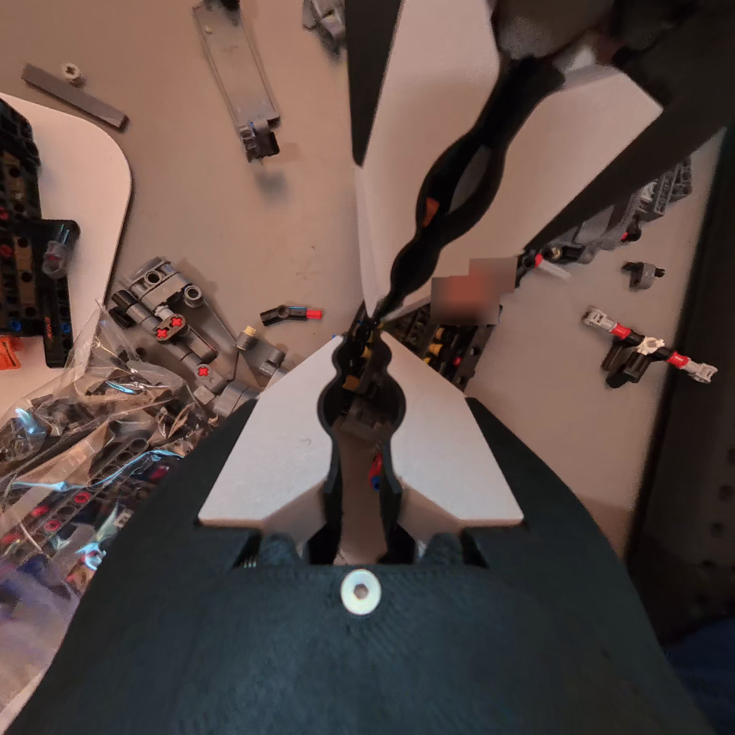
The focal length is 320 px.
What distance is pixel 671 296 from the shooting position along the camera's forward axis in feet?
0.678

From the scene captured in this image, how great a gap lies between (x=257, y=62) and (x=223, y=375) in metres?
0.165

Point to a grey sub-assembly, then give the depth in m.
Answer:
(168,314), 0.153 m

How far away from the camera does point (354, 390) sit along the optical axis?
6.24 inches

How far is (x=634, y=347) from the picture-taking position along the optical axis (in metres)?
0.199

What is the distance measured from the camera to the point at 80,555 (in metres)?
0.138

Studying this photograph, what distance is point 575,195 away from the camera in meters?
0.087

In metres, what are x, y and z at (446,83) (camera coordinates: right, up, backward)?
(0.018, 0.066, -0.076)

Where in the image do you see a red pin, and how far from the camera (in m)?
(314, 314), 0.173 m

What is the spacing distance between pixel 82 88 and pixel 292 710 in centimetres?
25.8

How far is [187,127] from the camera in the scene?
0.167 m

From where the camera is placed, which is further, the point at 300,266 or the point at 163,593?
the point at 300,266

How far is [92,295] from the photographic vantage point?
16.0cm

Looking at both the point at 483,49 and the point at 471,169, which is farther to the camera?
the point at 471,169

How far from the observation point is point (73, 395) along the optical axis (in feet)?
0.470

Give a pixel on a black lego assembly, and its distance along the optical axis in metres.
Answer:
(448,347), 0.161 metres

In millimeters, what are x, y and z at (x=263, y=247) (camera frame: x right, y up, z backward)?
(-57, 65, -174)

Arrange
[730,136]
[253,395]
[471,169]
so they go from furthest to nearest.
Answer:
[730,136] → [253,395] → [471,169]

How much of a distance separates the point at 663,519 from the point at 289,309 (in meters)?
0.252

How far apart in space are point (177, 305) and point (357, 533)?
0.525 feet
